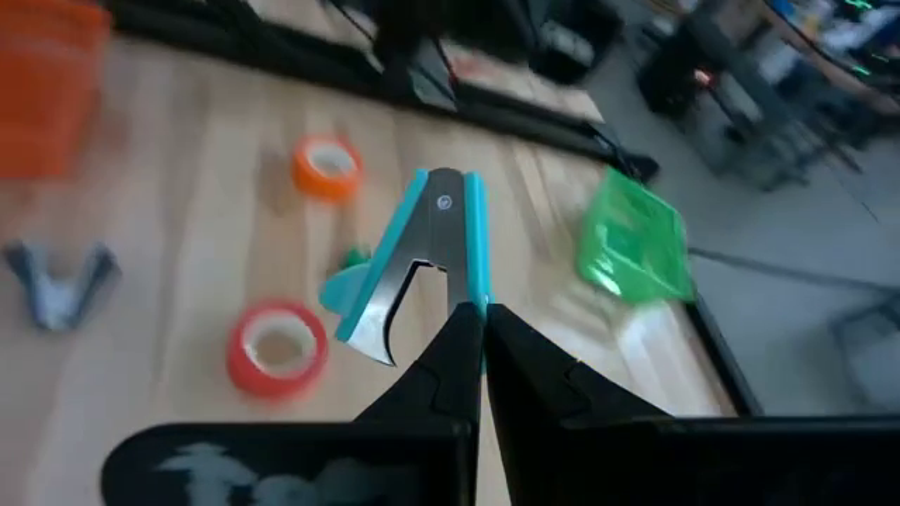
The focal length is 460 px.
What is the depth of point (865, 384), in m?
2.31
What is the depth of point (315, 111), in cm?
47.2
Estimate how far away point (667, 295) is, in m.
0.48
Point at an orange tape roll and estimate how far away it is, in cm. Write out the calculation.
Position in the image: (326, 170)
Opposite edges: (294, 156), (358, 178)
Span in pixels = √((358 - 294)² + (178 - 156)²) = 68 px
Actual span ≈ 5.7 cm
Distance = focal length × actual span / span in pixels = 460 × 5.7 / 68 = 38.6 cm
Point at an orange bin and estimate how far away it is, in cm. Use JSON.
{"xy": [54, 30], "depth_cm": 35.3}
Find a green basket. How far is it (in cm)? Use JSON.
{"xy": [648, 255], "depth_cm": 56.0}
